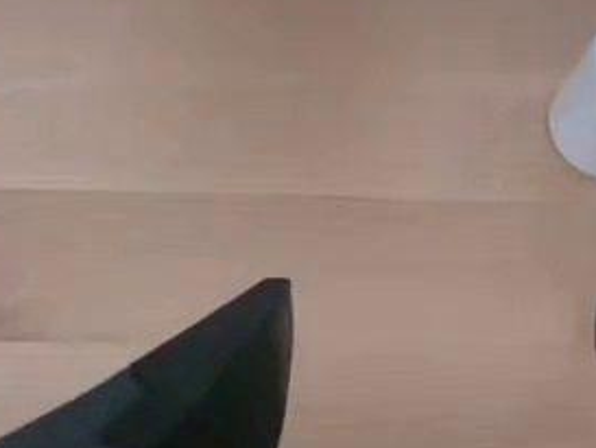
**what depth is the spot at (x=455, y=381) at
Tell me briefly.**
Looks like 21.8 centimeters.

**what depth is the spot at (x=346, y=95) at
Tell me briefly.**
Looks like 24.7 centimeters.

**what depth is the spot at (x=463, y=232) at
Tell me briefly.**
Looks like 23.1 centimeters.

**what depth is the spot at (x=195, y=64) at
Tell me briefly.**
Looks like 25.3 centimeters.

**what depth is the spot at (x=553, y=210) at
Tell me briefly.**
Looks like 23.0 centimeters.

